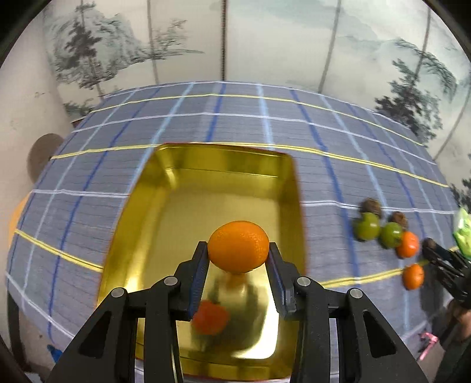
Q1. If the column index for the orange fruit at pixel (238, 247) were accidentally copied from the brown fruit at pixel (370, 205), would it be too large or too small, with columns numbered left to right?
A1. too large

Q2. Swinging the camera to the left, is the brown fruit at pixel (370, 205) lost from view later or earlier than the middle of the current shot?
A2. earlier

